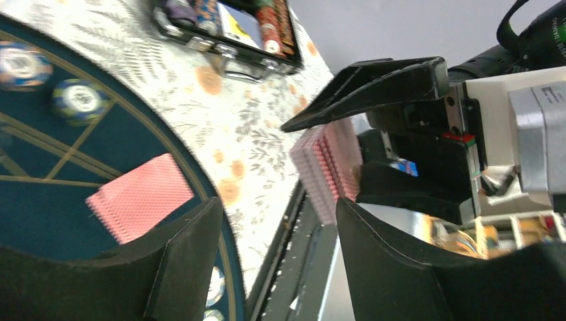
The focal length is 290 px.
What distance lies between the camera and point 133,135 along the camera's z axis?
0.322 m

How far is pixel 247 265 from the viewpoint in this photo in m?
0.406

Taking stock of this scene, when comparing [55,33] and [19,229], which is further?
[55,33]

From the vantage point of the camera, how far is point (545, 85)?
13.8 cm

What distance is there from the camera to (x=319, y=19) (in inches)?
29.22

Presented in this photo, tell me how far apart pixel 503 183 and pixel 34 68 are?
1.776 m

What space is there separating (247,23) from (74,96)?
31.8cm

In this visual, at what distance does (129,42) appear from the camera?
13.82 inches

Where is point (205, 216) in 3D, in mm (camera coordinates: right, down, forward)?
(-32, 22, 118)

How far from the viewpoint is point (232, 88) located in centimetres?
46.8

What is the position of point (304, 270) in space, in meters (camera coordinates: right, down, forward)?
(0.035, 0.183, 0.491)

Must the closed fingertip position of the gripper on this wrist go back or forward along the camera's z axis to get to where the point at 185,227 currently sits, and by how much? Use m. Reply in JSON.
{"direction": "back", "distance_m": 0.050}

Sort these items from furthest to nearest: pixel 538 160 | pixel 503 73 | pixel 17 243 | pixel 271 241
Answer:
pixel 271 241 > pixel 17 243 > pixel 503 73 > pixel 538 160

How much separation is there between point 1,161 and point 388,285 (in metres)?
0.308

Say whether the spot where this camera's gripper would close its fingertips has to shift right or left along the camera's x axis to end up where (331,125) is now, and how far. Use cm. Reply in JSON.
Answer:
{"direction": "right", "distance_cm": 3.7}

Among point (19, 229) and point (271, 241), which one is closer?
point (19, 229)

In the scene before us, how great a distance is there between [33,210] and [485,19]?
33.14 inches

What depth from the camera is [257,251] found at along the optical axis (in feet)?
1.401

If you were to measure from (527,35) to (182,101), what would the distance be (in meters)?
0.361

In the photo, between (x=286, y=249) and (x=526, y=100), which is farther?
(x=286, y=249)

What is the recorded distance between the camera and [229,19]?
18.02 inches

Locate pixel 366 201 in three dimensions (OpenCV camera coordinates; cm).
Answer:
(6.6, 3.1, 23.2)

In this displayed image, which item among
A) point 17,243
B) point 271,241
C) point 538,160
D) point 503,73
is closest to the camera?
point 538,160

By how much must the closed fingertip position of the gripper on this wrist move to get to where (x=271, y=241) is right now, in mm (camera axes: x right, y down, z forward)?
(-18, 104, 303)

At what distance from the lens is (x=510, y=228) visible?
138.89 inches

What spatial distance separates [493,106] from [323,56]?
698 mm

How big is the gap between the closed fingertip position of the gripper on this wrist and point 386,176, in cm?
12.9
